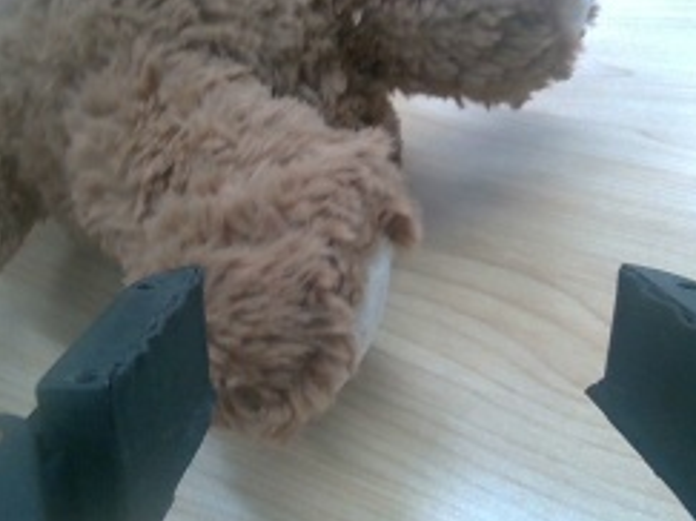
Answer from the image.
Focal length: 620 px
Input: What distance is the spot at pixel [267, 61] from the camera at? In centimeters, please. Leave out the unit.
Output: 19.3
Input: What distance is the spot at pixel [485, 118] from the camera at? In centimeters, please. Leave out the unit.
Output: 29.1
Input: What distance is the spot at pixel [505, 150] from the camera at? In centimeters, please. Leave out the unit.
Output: 26.9
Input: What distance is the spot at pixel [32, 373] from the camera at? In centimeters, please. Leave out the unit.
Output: 21.8
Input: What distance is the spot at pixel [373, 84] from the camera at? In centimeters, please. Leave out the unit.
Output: 22.4
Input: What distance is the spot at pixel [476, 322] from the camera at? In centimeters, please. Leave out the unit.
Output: 19.9
